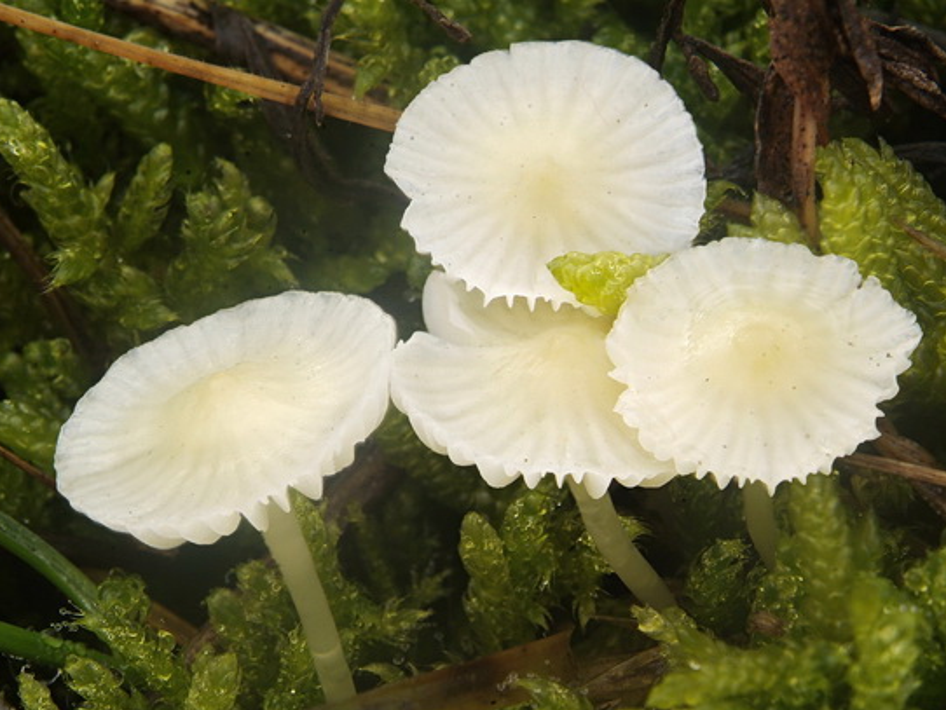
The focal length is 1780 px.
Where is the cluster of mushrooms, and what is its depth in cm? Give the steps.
Position in the image: (503, 342)
Endpoints: (56, 461), (852, 266)
Apparent size = sqrt((852 - 56)^2 + (461 - 266)^2) = 820 px
True size: about 2.8 cm
Depth = focal length * true size / apparent size = 1780 * 2.8 / 820 = 6.1 cm
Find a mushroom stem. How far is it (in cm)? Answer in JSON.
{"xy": [322, 642], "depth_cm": 6.4}
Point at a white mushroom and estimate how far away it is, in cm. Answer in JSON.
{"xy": [238, 438], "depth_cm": 6.0}
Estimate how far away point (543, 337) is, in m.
0.062
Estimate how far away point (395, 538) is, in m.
0.074
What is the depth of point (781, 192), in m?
0.067
